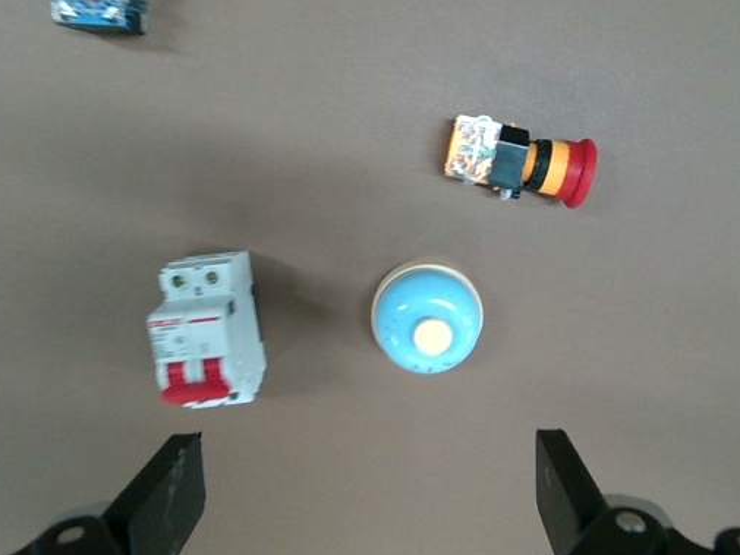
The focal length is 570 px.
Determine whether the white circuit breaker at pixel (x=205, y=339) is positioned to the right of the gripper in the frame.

nope

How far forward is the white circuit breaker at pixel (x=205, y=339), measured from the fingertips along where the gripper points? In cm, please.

I'd say 10.6 centimeters.

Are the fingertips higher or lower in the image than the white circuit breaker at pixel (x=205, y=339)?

The fingertips are lower in the image.

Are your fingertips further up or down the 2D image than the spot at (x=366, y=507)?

In the 2D image, the fingertips appear further up.

